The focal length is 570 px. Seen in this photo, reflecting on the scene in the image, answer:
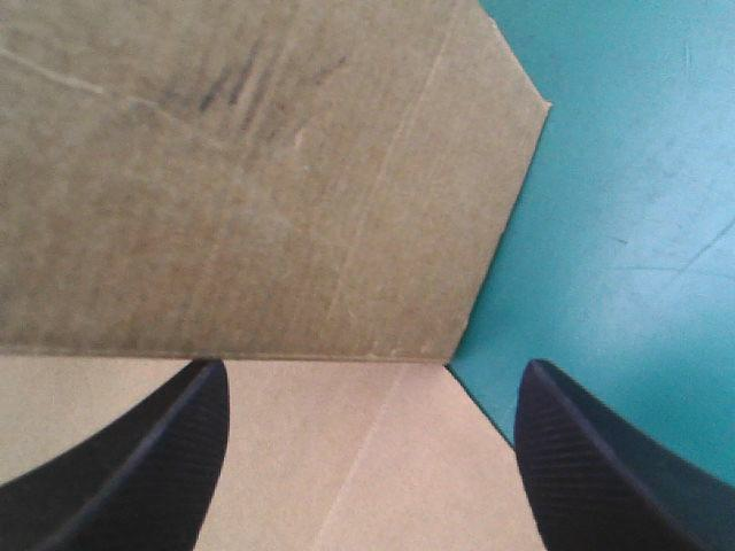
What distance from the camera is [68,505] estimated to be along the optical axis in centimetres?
6.7

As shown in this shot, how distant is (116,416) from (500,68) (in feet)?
0.908

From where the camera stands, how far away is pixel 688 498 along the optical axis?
0.235 feet

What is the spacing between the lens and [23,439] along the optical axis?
370 mm

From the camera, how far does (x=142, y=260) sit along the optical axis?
99 millimetres

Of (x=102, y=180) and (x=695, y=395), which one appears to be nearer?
(x=102, y=180)

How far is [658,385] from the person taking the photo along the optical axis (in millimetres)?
180

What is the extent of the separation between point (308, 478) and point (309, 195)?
16.4 cm

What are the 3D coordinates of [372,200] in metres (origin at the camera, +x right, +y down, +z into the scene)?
(0.002, -0.012, 0.140)

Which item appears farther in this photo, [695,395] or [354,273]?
[695,395]

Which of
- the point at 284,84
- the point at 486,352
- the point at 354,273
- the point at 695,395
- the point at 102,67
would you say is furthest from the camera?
the point at 486,352

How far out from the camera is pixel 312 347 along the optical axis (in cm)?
14.3

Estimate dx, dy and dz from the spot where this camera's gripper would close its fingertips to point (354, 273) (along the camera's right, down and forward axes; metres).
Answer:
(-0.004, -0.026, 0.023)

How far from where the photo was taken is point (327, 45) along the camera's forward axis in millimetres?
111

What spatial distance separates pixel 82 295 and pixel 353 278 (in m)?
0.068

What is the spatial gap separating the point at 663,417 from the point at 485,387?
58mm

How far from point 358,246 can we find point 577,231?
93 mm

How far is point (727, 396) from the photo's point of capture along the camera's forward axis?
0.559 feet

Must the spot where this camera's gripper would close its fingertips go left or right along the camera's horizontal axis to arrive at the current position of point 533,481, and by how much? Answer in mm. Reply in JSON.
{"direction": "right", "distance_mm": 31}

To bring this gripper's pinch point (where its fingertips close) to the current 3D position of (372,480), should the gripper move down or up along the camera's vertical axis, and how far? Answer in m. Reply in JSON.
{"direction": "down", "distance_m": 0.061}

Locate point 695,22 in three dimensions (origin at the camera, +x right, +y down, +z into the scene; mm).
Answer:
(107, -73, 185)

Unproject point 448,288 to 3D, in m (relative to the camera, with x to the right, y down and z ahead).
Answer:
(0.028, 0.014, 0.191)

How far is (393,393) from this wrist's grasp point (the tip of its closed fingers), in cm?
10.9

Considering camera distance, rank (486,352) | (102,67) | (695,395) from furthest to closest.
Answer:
(486,352)
(695,395)
(102,67)

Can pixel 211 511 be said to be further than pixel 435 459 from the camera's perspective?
Yes

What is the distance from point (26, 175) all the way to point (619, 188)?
0.174 metres

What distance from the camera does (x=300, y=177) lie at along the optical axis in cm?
11.8
